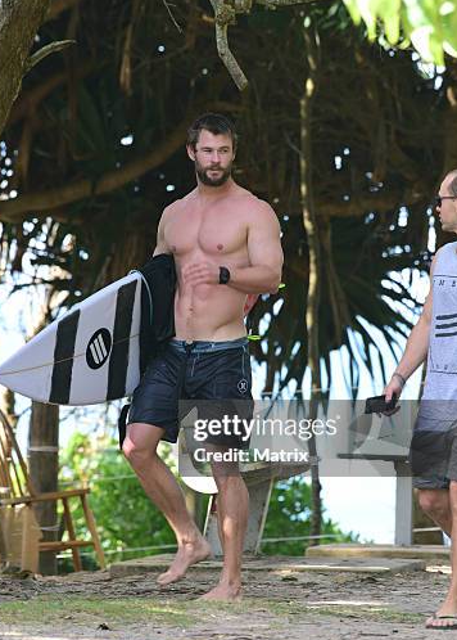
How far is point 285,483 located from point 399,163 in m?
4.42

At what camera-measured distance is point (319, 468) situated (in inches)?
764

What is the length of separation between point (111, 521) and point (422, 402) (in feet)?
50.7

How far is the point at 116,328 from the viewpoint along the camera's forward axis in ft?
42.9

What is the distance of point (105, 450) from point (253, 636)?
53.5 feet

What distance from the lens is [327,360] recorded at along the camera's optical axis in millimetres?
23503

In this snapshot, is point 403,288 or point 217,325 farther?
point 403,288

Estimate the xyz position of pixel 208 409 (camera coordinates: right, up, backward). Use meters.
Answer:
(-0.08, -0.34, -12.26)

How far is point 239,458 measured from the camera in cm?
1227

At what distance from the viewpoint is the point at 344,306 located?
22861 millimetres

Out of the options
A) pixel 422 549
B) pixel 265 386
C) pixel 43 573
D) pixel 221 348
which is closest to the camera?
pixel 221 348

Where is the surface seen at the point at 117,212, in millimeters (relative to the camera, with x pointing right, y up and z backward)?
(-783, 755, -22401)

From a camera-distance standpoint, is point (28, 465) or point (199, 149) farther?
point (28, 465)

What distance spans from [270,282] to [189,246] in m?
0.53

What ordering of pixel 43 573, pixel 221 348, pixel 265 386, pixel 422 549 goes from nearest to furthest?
1. pixel 221 348
2. pixel 422 549
3. pixel 43 573
4. pixel 265 386

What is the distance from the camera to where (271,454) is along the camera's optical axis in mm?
17988

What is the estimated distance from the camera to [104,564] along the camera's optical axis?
64.2ft

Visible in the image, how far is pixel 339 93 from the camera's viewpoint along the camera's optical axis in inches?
854

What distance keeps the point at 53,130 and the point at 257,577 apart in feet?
27.8

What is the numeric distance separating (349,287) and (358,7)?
18367 mm

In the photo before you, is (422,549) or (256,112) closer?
(422,549)

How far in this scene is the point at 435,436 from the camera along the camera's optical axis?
1077cm

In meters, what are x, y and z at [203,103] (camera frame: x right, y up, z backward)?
(-0.18, 1.52, -22.35)
